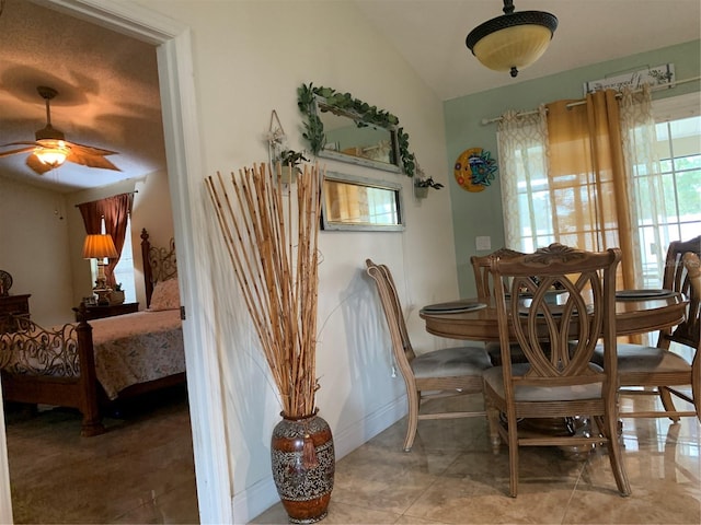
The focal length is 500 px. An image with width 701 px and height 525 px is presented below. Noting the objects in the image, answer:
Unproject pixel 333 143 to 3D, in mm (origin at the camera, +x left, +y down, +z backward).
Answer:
(94, -660, -2752)

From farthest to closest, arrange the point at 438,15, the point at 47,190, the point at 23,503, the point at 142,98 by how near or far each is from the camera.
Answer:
the point at 47,190 → the point at 142,98 → the point at 438,15 → the point at 23,503

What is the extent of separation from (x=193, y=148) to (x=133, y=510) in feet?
5.34

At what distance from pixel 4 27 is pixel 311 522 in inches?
120

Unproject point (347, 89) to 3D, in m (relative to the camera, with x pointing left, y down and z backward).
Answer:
(0.02, -1.03, -2.94)

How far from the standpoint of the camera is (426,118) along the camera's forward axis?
391cm

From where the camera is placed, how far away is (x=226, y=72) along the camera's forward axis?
2137 mm

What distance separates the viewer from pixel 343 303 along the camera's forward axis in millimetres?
2729

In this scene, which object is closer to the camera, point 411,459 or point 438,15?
point 411,459

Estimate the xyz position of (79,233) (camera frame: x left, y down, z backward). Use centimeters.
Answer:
(384, -41, -702)

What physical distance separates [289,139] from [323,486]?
159 cm

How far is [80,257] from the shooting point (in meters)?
7.05

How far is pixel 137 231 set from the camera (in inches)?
247

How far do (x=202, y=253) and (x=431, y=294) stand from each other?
216 centimetres

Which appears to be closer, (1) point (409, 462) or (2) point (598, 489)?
(2) point (598, 489)

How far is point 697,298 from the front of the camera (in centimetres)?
231

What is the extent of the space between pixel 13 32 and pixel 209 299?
2204 mm

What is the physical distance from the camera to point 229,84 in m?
2.15

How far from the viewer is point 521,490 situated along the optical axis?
207cm

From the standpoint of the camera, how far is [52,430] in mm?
3541

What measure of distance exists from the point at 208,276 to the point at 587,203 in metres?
2.83

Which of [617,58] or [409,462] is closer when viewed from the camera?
[409,462]

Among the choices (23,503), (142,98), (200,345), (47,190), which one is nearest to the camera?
(200,345)
